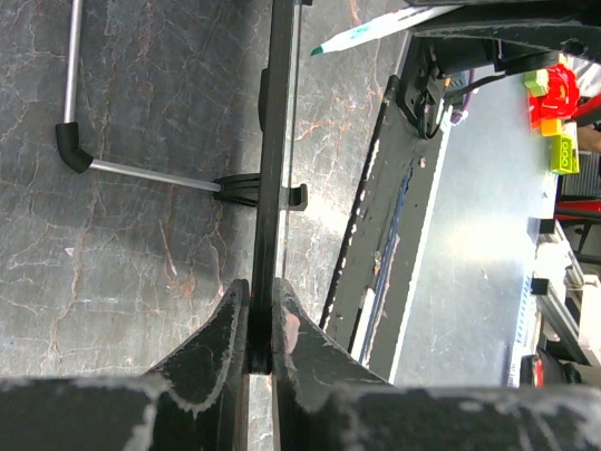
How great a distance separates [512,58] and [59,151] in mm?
416

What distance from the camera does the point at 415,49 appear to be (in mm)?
507

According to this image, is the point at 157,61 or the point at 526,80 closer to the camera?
the point at 157,61

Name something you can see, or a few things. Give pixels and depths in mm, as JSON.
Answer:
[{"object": "thin dark strip", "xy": [274, 128], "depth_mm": 118}]

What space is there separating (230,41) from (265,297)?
0.813 ft

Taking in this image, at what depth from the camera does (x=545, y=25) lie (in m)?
0.233

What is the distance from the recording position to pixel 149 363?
270mm

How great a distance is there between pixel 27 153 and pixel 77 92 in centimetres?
4.2

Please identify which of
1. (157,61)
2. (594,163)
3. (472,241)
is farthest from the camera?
(594,163)

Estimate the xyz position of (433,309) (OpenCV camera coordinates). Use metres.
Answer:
(0.146, 0.093, 0.544)

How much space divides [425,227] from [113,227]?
0.365 meters

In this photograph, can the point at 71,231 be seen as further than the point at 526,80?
No

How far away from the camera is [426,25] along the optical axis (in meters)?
0.255

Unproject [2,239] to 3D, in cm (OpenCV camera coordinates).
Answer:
(-13.7, 0.6, 21.1)

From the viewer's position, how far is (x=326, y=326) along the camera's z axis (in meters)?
0.398

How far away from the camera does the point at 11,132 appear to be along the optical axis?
0.215 meters

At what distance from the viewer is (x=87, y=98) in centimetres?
24.4

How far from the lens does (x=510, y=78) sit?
76.6 cm
